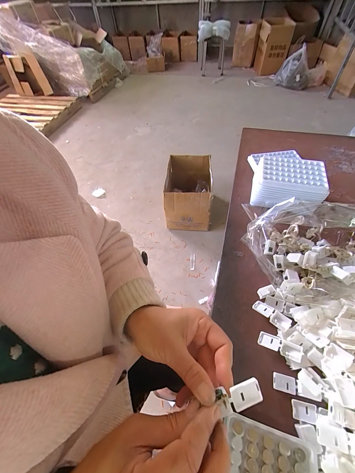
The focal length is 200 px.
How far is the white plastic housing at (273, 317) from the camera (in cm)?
31.2
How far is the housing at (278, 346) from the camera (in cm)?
28.8
